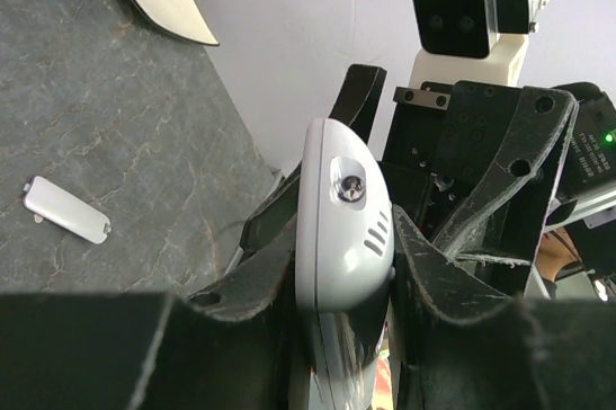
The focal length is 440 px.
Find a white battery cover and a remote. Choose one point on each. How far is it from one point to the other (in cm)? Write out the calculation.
White battery cover: at (68, 208), depth ≈ 30.4 cm
Remote: at (338, 215), depth ≈ 8.3 cm
Offset across the image ≈ 20.0 cm
Depth offset = 30.4 - 8.3 = 22.1 cm
Total distance = √(offset across the image² + depth offset²) = √(20.0² + 22.1²) = 29.8 cm
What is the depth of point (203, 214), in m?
0.487
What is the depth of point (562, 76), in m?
0.754
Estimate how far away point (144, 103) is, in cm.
46.6
